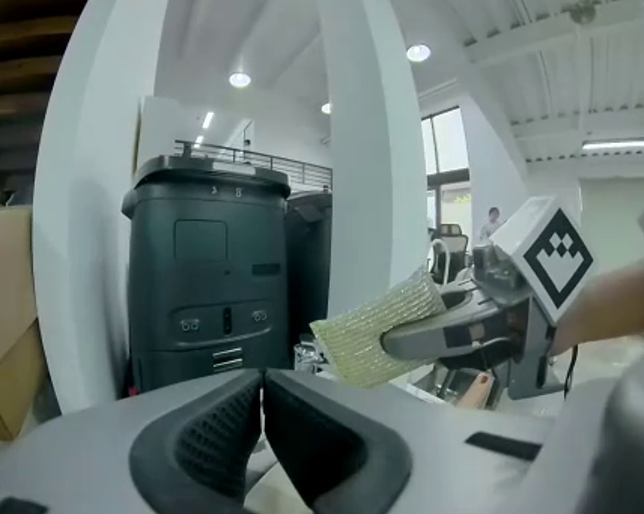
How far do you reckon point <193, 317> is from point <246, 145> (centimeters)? about 553.4 cm
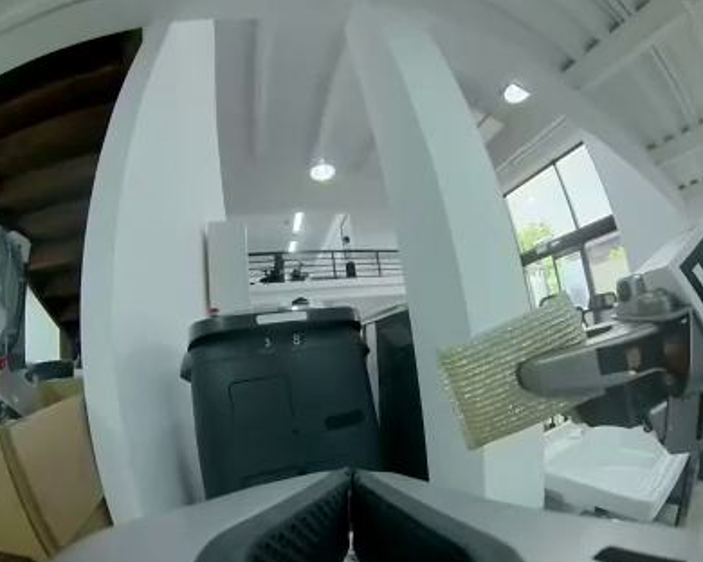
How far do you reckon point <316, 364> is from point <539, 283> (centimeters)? about 613.7 cm
